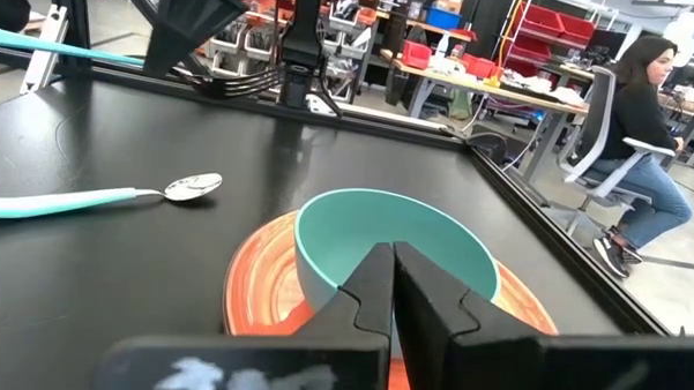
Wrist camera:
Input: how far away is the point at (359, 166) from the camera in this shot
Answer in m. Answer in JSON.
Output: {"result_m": 0.572}
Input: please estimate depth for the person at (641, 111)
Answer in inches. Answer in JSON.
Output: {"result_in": 77.4}
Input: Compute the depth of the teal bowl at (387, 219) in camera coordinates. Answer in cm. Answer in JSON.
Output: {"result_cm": 32.9}
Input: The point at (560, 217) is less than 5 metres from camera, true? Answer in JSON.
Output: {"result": true}
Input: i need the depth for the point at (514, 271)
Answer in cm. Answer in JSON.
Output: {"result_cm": 42.1}
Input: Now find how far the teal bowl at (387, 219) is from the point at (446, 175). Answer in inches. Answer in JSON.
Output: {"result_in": 12.9}
